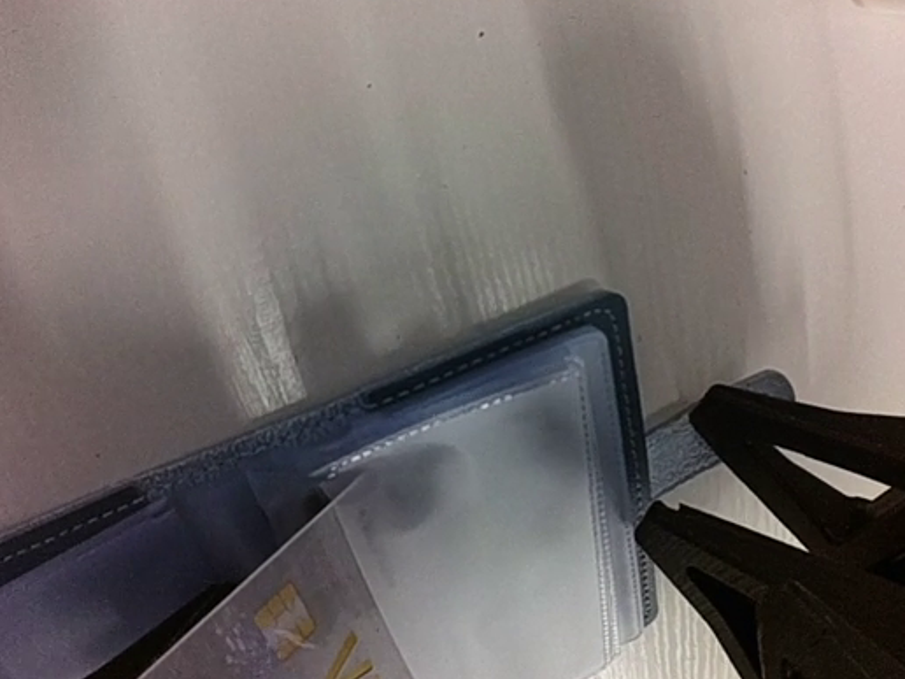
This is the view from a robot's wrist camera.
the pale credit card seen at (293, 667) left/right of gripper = left
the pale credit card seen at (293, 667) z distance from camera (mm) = 83
